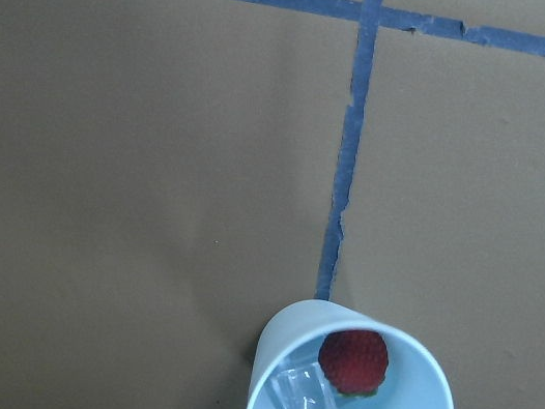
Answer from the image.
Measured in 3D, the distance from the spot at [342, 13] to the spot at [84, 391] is 9 in.
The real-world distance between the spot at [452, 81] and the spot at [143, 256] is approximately 7 in.
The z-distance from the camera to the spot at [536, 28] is 10 in.
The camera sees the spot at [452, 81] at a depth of 10 in.
